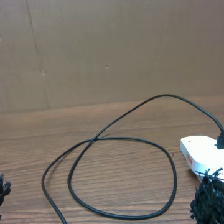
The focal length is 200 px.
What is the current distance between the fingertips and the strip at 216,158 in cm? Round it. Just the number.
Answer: 26
